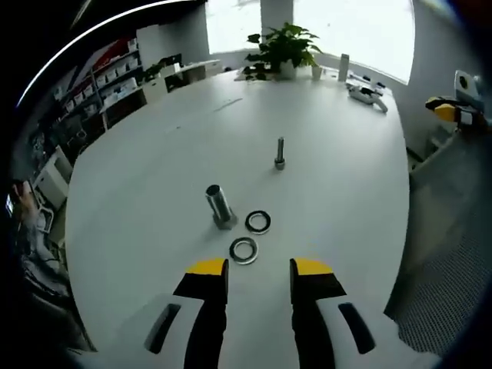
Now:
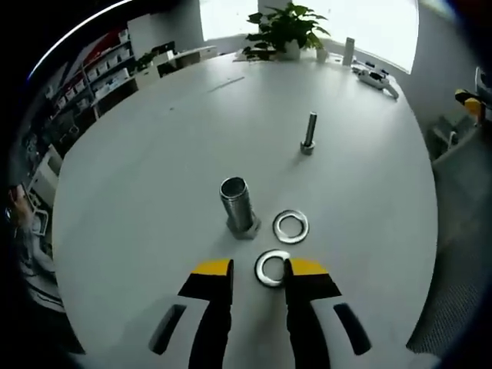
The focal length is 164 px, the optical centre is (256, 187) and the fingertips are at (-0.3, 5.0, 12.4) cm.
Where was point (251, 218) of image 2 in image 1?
[228, 213]
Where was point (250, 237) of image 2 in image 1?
[229, 229]
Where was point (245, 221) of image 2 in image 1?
[224, 215]
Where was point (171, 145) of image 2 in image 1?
[176, 158]
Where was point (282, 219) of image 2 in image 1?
[253, 217]
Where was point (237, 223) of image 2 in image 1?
[219, 217]
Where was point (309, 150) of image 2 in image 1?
[281, 165]
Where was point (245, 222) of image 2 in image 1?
[223, 215]
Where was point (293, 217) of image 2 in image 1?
[261, 216]
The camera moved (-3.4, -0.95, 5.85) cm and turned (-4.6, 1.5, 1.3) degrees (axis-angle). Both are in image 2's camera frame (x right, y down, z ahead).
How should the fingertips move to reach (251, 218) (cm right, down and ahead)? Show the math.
In image 1: (228, 213)
Lens distortion: small
Corrected for the turn = (228, 213) rotated by (4.6, -1.5, -1.3) degrees = (224, 200)
Parallax in x = 224 - 251 = -27 px
Pixels from centre = 224 - 256 = -32 px
Depth = (focal length * move right - pixels from centre * move ahead) / parallax = (164 * (-3.4) - (-32) * 5.85) / (-27) = (-557.6 - (-187.2)) / (-27) = -370.4 / (-27) = 13.7 cm
Right of the camera = (x - centre x) * depth / focal length = (251 - 256) * 13.7 / 164 = -0.4 cm
Down from the camera = (y - centre y) * depth / focal length = (218 - 187) * 13.7 / 164 = 2.6 cm
Offset = (right, down, depth) - fingertips = (-0.4, 2.6, 13.7) - (-0.3, 5.0, 12.4) = (-0.1, -2.4, 1.3) cm
Between the fingers? no
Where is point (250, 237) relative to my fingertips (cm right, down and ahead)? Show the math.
In image 1: (229, 229)
Lens distortion: small
Corrected for the turn = (229, 229) rotated by (4.6, -1.5, -1.3) degrees = (226, 216)
Parallax in x = 226 - 250 = -24 px
Pixels from centre = 226 - 256 = -30 px
Depth = (focal length * move right - pixels from centre * move ahead) / parallax = (164 * (-3.4) - (-30) * 5.85) / (-24) = (-557.6 - (-175.5)) / (-24) = -382.1 / (-24) = 15.9 cm
Right of the camera ≈ -0.6 cm
Down from the camera ≈ 5.0 cm
Offset = (right, down, depth) - fingertips = (-0.6, 5.0, 15.9) - (-0.3, 5.0, 12.4) = (-0.3, 0.0, 3.5) cm
Between the fingers? no
